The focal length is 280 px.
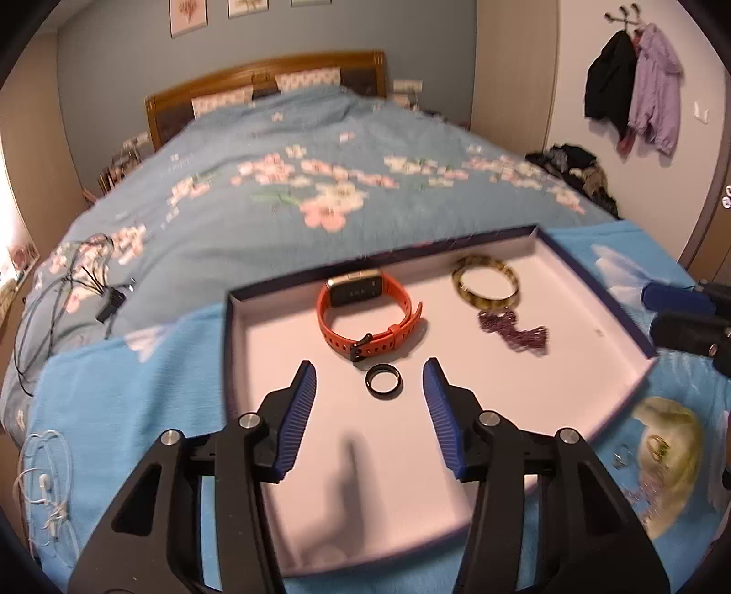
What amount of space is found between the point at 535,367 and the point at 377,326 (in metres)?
0.118

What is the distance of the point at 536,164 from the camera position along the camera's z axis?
4.380 feet

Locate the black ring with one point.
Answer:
(384,378)

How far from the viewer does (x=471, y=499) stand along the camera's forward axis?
113 mm

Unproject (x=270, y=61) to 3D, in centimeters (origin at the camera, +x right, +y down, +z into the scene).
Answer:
(-67.3, -159.1, 134.0)

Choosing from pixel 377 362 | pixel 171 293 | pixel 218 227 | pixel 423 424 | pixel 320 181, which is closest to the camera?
pixel 423 424

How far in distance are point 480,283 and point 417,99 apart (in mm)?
2322

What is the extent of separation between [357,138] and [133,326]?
35.15 inches

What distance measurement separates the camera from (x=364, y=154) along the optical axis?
75.4cm

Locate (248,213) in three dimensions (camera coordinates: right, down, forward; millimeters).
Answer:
(-187, -127, 400)

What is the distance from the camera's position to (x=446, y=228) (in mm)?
416

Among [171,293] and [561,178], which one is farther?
[561,178]

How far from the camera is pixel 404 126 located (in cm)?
102.0

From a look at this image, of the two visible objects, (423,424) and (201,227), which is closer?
(423,424)

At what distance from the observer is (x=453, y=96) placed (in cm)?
192.0

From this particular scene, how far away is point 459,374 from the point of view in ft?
0.556

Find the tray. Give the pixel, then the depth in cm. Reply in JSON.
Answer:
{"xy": [594, 293], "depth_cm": 19.3}

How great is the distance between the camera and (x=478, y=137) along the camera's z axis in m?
0.946

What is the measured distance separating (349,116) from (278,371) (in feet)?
4.870
